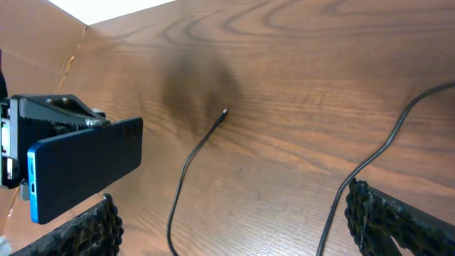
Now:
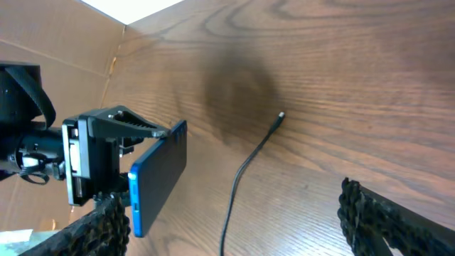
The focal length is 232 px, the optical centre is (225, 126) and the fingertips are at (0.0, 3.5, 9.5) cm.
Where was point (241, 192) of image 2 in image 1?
[188, 178]
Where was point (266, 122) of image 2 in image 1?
[212, 118]
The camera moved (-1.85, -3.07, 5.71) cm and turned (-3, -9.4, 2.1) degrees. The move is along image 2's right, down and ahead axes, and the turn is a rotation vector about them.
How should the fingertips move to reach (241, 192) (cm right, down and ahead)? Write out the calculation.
Same point in image 1: (188, 178)
Lens distortion: small
Corrected for the turn = (188, 178) rotated by (3, 9.4, -2.1) degrees = (228, 165)
Disparity in y = 165 - 192 = -27 px
Pixels from centre = 165 - 126 = 39 px
Depth = (focal length * move down - pixels from centre * move ahead) / disparity = (232 * (-3.07) - 39 * 5.71) / (-27) = (-712.24 - 222.69) / (-27) = -934.93 / (-27) = 34.6 cm
Right of the camera = (x - centre x) * depth / focal length = (241 - 225) * 34.6 / 232 = 2.4 cm
Down from the camera = (y - centre y) * depth / focal length = (192 - 126) * 34.6 / 232 = 9.8 cm
From the fingertips = (right, down, depth) - fingertips = (2.4, 9.8, 34.6) - (0.0, 3.5, 9.5) = (2.4, 6.3, 25.1) cm
Between the fingers? no
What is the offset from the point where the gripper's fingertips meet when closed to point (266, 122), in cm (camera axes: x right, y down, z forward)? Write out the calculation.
Same point in image 1: (212, 118)
Lens distortion: small
Corrected for the turn = (212, 118) rotated by (3, 9.4, -2.1) degrees = (250, 106)
Disparity in x = 250 - 266 = -16 px
Pixels from centre = 250 - 225 = 25 px
Depth = (focal length * move right - pixels from centre * move ahead) / disparity = (232 * (-1.85) - 25 * 5.71) / (-16) = (-429.2 - 142.75) / (-16) = -571.95 / (-16) = 35.7 cm
Right of the camera = (x - centre x) * depth / focal length = (266 - 225) * 35.7 / 232 = 6.3 cm
Down from the camera = (y - centre y) * depth / focal length = (122 - 126) * 35.7 / 232 = -0.6 cm
From the fingertips = (right, down, depth) - fingertips = (6.3, -0.6, 35.7) - (0.0, 3.5, 9.5) = (6.3, -4.1, 26.2) cm
Between the fingers? no
